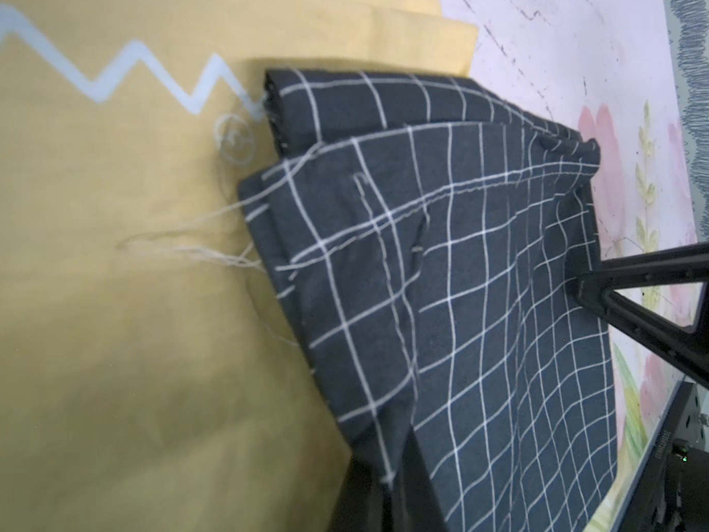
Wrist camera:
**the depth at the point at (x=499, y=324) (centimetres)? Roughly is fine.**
13 cm

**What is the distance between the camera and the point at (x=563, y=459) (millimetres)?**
173 mm

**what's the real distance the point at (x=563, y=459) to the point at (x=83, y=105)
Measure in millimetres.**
230 mm

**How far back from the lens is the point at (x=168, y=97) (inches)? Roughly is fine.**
3 in

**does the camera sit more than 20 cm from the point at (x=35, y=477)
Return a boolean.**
False

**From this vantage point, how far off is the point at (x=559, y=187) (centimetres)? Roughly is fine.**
17 cm

